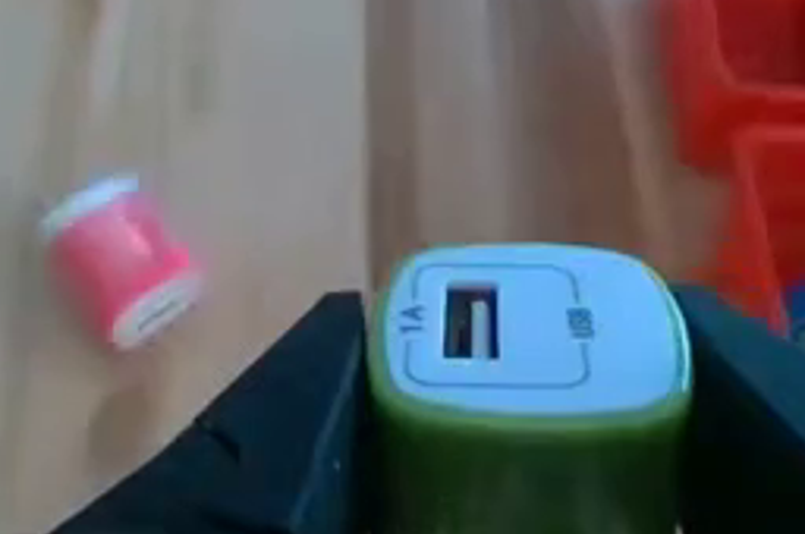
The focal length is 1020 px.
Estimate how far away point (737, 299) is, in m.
0.28
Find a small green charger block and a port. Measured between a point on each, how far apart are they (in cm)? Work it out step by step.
Small green charger block: pixel (529, 331), depth ≈ 9.2 cm
Port: pixel (466, 296), depth ≈ 9.7 cm
Offset in the image plane ≈ 0.6 cm
Depth offset = 9.7 - 9.2 = 0.5 cm
Total distance = √(offset in the image plane² + depth offset²) = √(0.6² + 0.5²) = 0.8 cm
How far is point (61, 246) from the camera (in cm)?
26.3
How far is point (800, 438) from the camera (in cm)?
7.2
